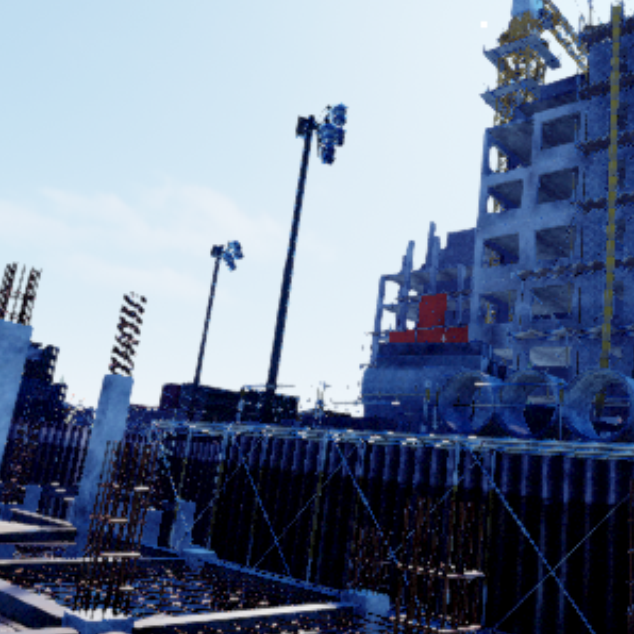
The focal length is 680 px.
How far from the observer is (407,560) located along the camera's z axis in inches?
652

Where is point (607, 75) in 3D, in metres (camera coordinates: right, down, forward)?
(19.17, -15.87, 42.51)

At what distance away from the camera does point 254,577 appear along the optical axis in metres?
14.2

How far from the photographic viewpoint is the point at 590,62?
43657mm

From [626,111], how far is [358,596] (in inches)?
1643

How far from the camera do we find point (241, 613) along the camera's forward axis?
10.3m

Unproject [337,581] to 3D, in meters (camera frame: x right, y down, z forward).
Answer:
(0.63, 6.94, 18.08)

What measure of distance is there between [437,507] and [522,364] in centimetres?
3856

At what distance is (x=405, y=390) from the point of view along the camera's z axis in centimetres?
2207

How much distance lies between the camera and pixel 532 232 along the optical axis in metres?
43.7

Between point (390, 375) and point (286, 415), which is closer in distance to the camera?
point (390, 375)

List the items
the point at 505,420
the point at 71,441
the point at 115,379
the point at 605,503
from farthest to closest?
the point at 71,441 → the point at 115,379 → the point at 505,420 → the point at 605,503

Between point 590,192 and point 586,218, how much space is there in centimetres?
173

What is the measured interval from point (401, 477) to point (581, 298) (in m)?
27.3

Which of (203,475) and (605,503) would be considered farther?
(203,475)

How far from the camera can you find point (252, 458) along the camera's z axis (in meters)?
21.6

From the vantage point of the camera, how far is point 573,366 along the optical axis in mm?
39479

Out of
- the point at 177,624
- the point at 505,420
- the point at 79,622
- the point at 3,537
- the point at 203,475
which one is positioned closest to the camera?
the point at 79,622

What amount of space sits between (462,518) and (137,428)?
57298mm

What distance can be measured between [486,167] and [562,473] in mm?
37551

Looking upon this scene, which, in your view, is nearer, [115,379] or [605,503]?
[605,503]

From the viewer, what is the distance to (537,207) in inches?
1731

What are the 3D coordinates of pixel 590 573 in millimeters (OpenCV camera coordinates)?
(5571, 5176, 13352)
